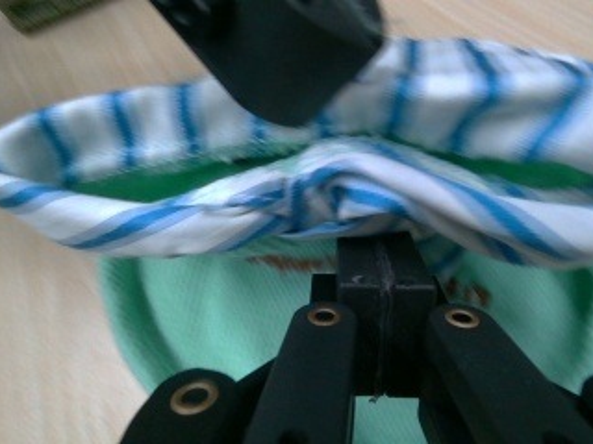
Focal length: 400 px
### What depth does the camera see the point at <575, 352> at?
11.5cm

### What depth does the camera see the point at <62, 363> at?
14.8cm

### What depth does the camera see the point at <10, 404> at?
14.4cm

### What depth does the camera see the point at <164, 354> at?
14.0cm

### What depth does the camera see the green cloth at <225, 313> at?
14.4cm

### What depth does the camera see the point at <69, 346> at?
15.0cm

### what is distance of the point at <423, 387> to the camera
7.2cm

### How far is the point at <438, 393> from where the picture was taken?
6.5cm

